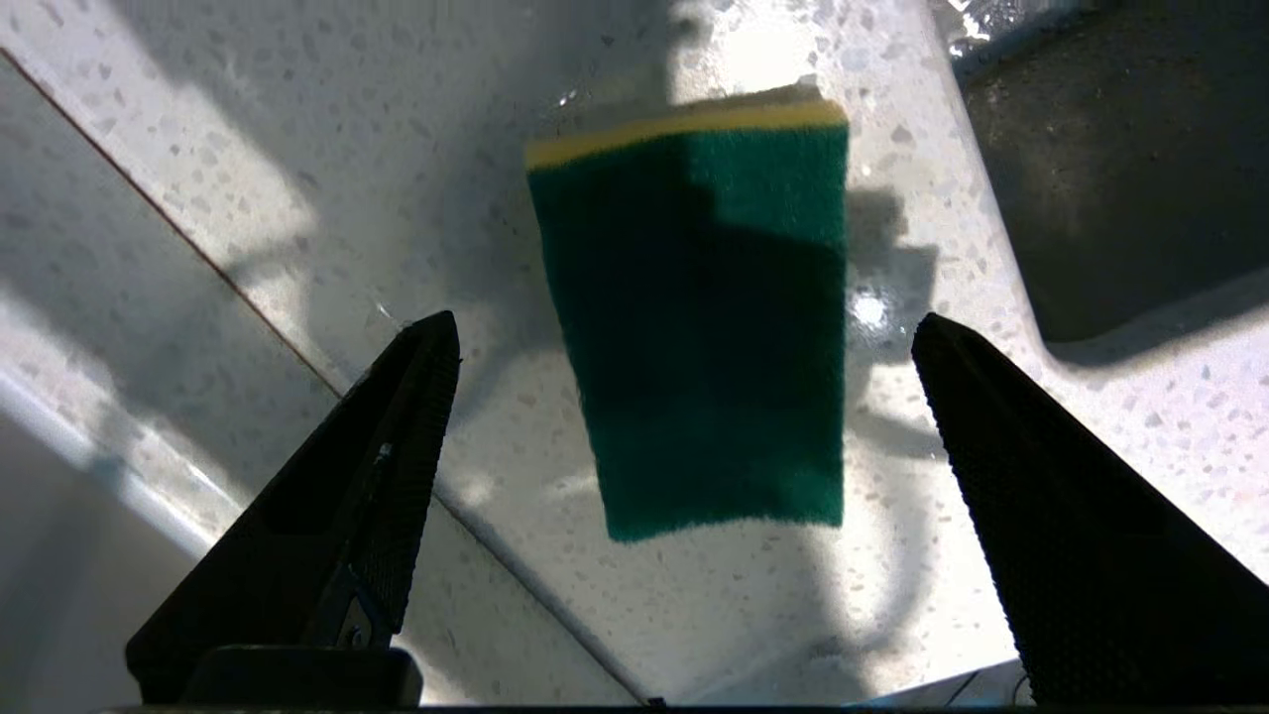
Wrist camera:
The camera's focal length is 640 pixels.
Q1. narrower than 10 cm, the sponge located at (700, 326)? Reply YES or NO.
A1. YES.

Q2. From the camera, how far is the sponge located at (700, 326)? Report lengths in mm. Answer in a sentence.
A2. The sponge located at (700, 326) sits 130 mm from the camera.

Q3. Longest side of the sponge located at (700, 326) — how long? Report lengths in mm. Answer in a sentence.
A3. Along its longest axis, the sponge located at (700, 326) measures 95 mm.

